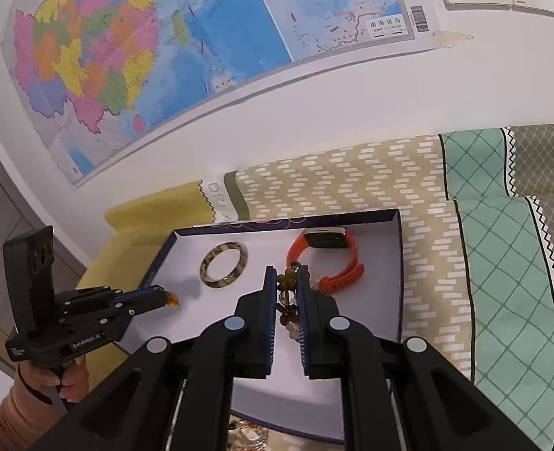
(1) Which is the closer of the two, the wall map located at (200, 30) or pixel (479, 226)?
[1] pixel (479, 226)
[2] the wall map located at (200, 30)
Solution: 1
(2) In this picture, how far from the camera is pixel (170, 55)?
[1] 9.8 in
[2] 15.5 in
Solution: 1
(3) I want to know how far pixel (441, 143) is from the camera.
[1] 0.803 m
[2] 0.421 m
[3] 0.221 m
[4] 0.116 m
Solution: 3
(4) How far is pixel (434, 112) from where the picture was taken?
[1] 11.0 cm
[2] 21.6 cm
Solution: 2
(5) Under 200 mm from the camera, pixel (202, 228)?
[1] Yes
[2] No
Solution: 2
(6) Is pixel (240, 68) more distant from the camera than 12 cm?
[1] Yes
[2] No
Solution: 1
